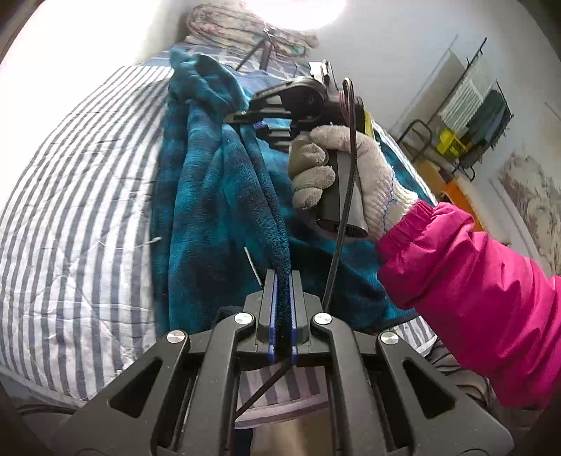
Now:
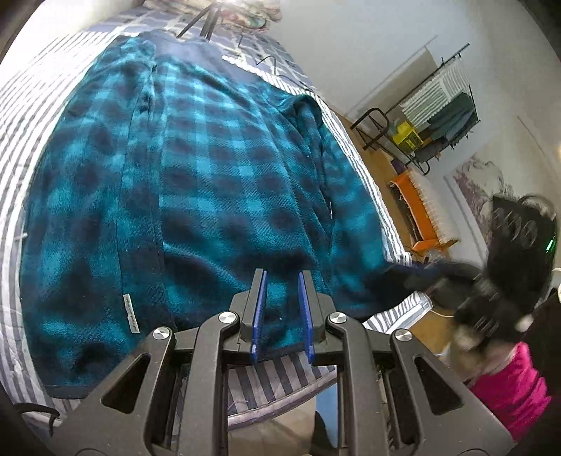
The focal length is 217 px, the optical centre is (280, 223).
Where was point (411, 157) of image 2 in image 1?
[456, 164]
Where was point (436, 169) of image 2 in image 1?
[480, 173]
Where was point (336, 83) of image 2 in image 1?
[376, 100]
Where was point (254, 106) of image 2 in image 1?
hidden
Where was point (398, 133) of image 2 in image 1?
[441, 142]
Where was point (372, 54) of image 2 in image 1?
[403, 66]
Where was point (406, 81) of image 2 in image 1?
[439, 87]
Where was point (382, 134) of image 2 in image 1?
[426, 145]
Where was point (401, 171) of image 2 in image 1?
[449, 180]
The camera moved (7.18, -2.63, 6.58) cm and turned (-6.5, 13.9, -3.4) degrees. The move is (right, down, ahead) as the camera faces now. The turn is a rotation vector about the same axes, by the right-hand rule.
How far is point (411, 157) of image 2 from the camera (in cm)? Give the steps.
Same point in image 1: (456, 164)
Lens distortion: too large to triangulate
Depth by eye ≈ 287.2 cm
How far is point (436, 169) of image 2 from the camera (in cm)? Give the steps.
Same point in image 1: (480, 173)
Lens distortion: too large to triangulate
Depth by eye ≈ 337.2 cm
